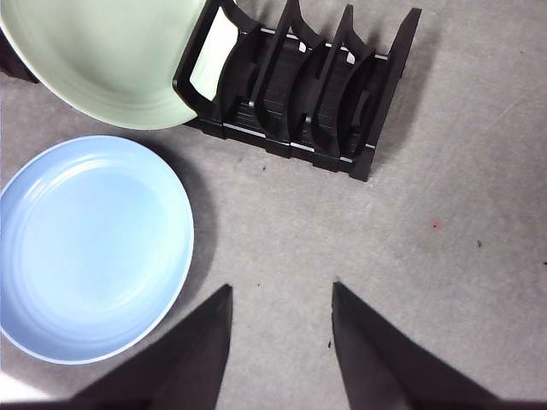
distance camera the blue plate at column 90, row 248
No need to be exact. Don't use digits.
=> Thirty-six centimetres
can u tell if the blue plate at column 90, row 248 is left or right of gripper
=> Left
